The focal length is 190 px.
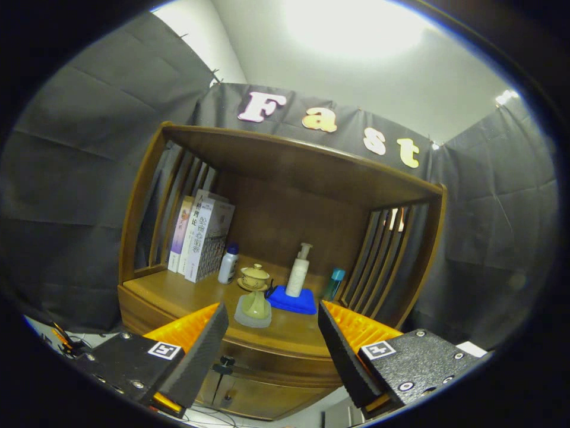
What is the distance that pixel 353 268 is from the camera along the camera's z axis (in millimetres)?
577

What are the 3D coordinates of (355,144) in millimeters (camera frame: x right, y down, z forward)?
(434, -486, 1070)

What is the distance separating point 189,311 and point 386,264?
0.429m

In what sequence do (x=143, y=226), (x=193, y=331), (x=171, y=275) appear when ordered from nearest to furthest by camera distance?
(x=193, y=331)
(x=171, y=275)
(x=143, y=226)

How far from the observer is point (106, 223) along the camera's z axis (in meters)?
0.617

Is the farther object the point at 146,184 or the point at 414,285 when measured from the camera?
the point at 146,184

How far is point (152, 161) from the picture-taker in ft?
0.963

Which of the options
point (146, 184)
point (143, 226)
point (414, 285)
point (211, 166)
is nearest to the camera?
point (414, 285)

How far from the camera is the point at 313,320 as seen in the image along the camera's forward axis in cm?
39.3

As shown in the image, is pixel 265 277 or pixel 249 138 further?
pixel 265 277

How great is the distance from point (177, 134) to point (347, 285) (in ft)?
2.159

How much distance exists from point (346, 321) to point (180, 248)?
459 millimetres

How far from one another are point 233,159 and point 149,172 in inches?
8.10

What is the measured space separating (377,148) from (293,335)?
122.4cm

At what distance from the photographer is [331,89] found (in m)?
1.668

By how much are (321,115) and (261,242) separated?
3.311 ft

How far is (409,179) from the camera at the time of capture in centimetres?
28.0

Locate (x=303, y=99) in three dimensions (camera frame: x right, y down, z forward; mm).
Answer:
(136, -888, 1099)

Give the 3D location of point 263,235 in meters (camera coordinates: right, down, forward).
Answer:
(-0.067, 0.079, 0.613)

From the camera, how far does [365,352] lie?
0.196 ft

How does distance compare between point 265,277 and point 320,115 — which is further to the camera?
point 320,115

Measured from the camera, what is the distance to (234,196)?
24.66 inches

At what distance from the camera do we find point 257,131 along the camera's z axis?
102.9 centimetres
